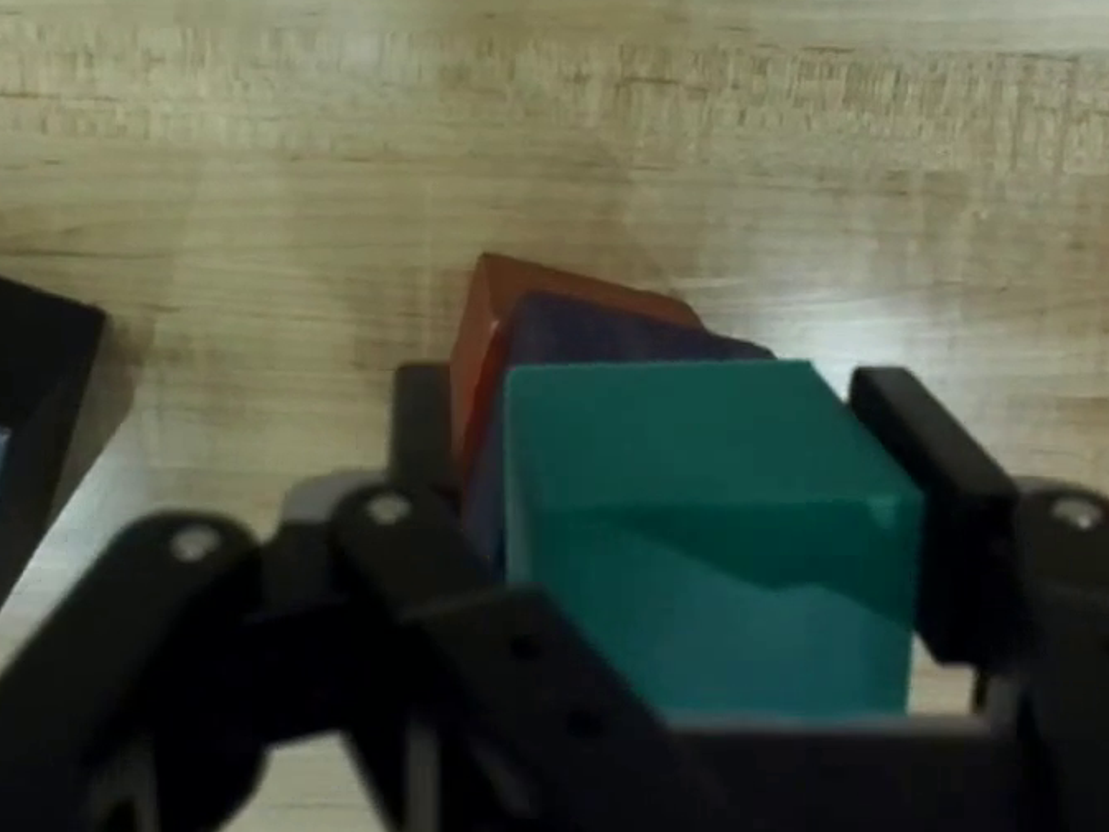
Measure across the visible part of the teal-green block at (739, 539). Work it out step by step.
Real size ≈ 4.8 cm
Opposite edges: (510, 539), (918, 539)
Size in pixels = 918 - 510 = 408 px
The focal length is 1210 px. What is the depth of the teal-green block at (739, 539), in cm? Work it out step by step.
Distance from the camera = focal length · real size / size in pixels = 1210 · 4.8 / 408 = 14.2 cm
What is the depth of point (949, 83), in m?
0.264
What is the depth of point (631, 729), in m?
0.085
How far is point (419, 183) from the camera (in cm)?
27.2
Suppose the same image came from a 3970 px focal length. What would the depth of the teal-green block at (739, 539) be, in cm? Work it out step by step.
Distance from the camera = focal length · real size / size in pixels = 3970 · 4.8 / 408 = 46.7 cm
